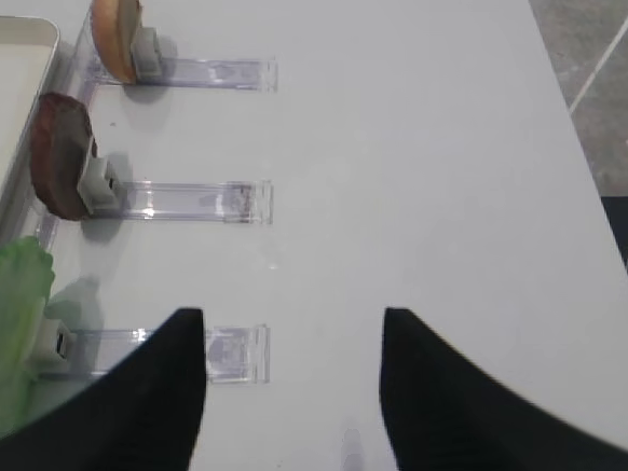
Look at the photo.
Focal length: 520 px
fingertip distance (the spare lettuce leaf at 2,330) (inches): 8.9
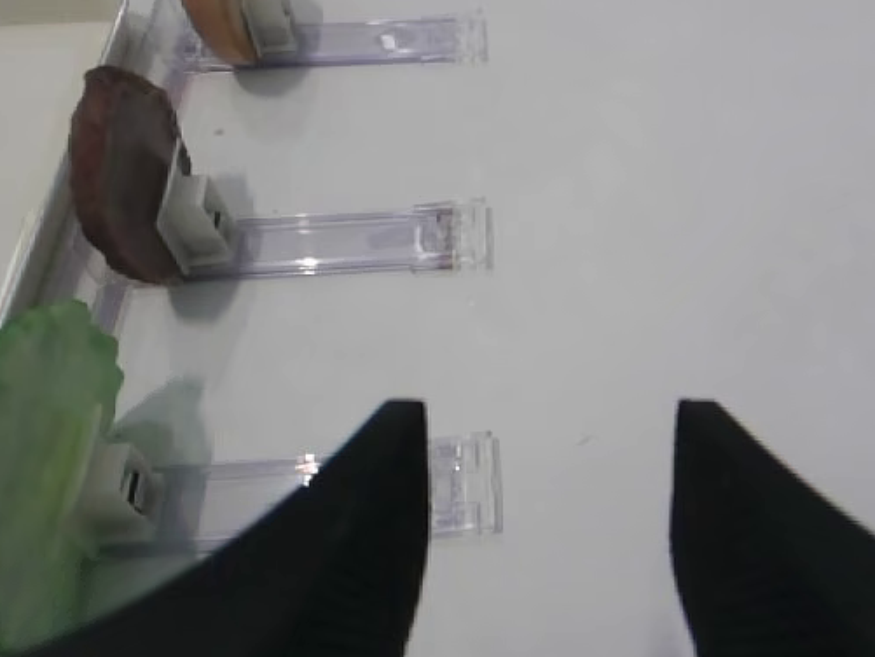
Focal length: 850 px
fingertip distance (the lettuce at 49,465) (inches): 8.9
